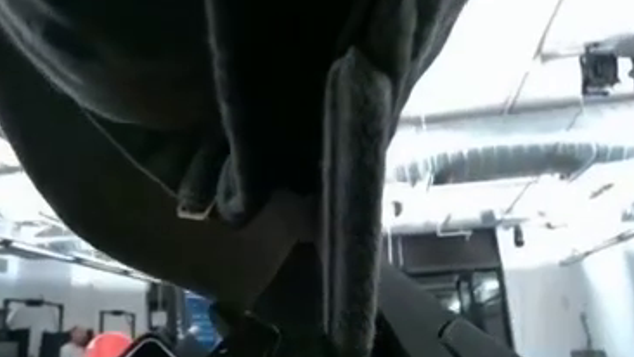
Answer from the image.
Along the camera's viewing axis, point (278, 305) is 79 mm out.
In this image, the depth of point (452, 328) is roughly 73 mm.
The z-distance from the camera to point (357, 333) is 77 mm.
